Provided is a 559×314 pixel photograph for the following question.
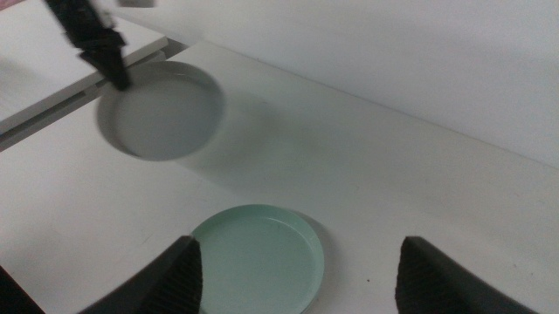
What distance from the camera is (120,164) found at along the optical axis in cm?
65.0

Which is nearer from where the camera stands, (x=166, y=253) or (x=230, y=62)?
(x=166, y=253)

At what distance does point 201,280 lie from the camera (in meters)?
0.119

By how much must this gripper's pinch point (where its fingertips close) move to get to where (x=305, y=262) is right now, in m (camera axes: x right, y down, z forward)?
(0.032, 0.098, 0.373)

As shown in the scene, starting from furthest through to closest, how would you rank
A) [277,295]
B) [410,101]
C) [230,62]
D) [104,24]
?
1. [230,62]
2. [410,101]
3. [104,24]
4. [277,295]

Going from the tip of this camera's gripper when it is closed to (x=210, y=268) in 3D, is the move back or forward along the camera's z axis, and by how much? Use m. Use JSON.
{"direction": "forward", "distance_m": 0.375}

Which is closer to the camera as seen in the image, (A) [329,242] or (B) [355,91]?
(A) [329,242]

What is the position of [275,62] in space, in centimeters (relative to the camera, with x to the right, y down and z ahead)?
(0.4, -20.6, 83.9)

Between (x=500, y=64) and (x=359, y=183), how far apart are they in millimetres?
262

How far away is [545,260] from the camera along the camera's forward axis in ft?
1.593

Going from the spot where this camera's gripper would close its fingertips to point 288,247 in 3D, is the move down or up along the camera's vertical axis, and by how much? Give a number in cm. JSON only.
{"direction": "down", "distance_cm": 8.2}

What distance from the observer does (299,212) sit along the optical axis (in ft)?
1.835

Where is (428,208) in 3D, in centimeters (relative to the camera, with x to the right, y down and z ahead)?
(21.6, 6.9, 55.4)

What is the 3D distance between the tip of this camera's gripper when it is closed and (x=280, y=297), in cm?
36.6

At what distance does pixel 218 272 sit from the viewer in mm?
489

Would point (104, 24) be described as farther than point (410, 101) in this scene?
No

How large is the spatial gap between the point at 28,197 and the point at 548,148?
31.19 inches

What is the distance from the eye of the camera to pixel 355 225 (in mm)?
538

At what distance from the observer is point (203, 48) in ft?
3.032

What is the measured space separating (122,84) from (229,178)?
20.8 centimetres

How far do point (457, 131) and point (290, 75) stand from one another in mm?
340

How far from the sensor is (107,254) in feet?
1.718

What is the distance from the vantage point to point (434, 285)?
0.094 metres

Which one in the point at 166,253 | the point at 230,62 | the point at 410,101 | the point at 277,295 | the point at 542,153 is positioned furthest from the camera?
the point at 230,62

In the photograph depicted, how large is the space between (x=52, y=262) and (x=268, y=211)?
29.0 centimetres

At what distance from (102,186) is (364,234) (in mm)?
402

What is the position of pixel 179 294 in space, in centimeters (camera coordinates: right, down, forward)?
(-2.3, 3.3, 9.6)
